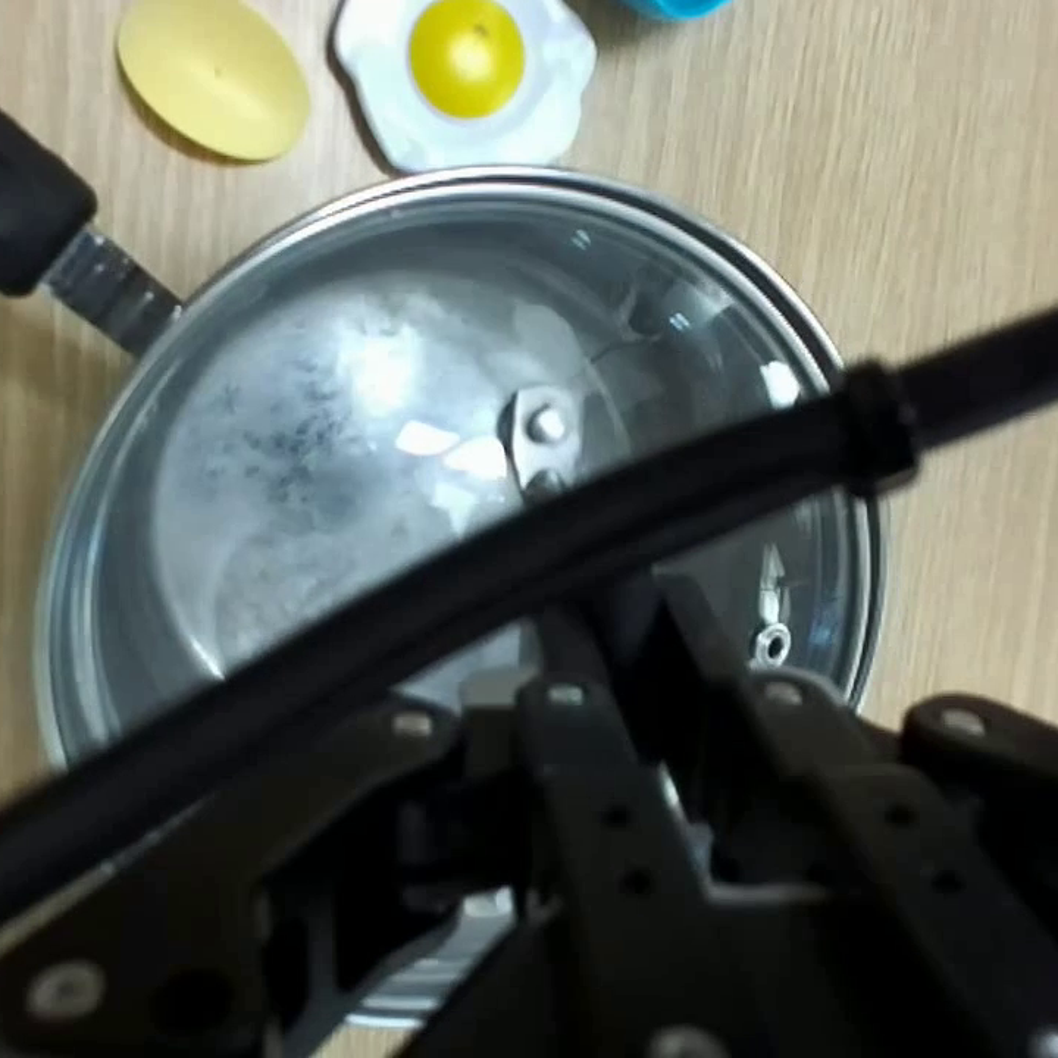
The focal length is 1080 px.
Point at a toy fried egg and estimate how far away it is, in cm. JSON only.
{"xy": [470, 68], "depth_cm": 28.0}
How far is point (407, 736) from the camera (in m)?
0.117
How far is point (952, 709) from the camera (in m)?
0.123
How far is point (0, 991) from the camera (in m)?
0.082
